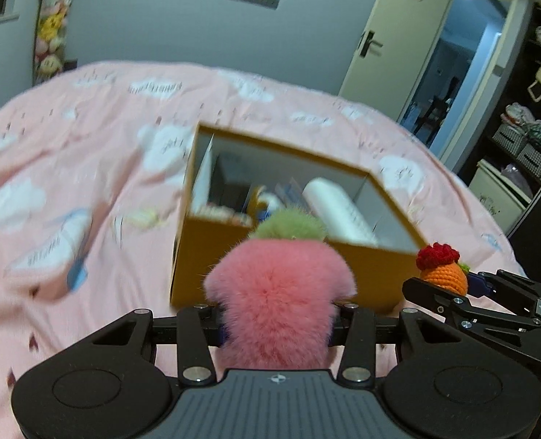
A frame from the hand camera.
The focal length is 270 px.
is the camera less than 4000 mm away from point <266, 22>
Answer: Yes.
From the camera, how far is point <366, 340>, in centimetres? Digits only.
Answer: 7.5
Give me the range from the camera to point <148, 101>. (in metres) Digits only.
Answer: 0.637
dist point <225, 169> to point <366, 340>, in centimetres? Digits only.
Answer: 30.7
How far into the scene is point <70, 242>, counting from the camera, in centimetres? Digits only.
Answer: 23.5
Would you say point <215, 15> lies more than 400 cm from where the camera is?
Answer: No.
